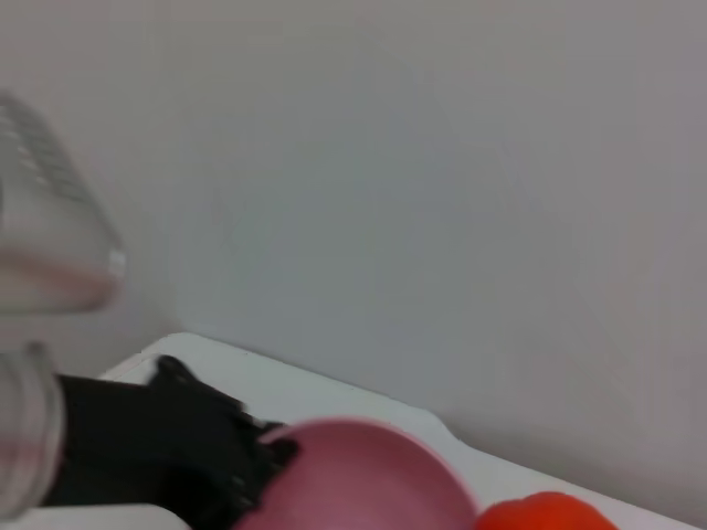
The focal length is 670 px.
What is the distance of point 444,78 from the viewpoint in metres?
0.44

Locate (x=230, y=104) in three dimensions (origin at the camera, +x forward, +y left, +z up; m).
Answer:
(0.567, 0.110, 0.137)

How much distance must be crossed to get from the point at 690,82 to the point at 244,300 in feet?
1.53

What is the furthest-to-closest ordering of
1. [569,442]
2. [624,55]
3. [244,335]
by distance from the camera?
[244,335] → [569,442] → [624,55]

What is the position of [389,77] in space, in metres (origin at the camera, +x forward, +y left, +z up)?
(0.465, -0.020, 0.131)

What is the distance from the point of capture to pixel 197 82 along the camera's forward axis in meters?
0.58

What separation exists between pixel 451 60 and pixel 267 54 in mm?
157

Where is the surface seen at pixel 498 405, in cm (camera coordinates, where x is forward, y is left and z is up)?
(55.0, -11.3, -11.4)

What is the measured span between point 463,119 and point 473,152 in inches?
0.93

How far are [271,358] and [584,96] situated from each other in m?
0.44

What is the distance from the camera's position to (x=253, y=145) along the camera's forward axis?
57.5cm

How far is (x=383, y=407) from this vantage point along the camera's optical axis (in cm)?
61.6

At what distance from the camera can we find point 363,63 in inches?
18.51

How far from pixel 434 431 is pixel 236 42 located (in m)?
0.36

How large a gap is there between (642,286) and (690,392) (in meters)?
0.08

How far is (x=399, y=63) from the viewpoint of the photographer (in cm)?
45.5

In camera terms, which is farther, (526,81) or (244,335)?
(244,335)

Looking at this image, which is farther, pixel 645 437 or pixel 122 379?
pixel 122 379

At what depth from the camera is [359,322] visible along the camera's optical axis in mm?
606

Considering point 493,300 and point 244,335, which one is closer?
point 493,300

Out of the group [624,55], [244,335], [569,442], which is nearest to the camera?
[624,55]

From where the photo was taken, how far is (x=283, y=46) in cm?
50.4

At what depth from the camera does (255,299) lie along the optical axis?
684 mm
